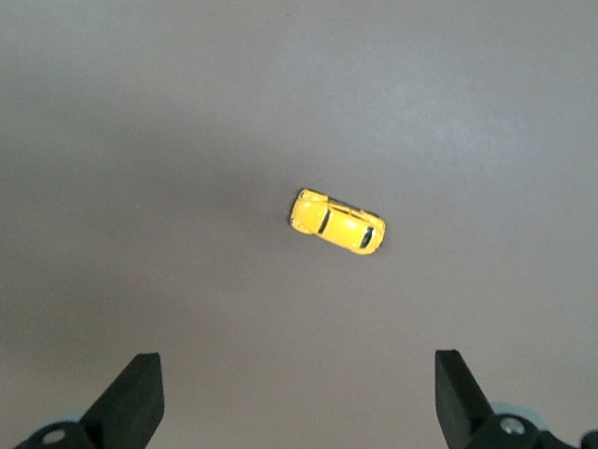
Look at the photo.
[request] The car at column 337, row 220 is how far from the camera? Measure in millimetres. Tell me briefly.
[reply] The camera is 487 millimetres from the car at column 337, row 220.
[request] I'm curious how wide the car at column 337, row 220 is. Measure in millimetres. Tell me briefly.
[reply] I'd say 44 millimetres.
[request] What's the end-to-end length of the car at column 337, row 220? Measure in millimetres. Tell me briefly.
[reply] 104 millimetres.
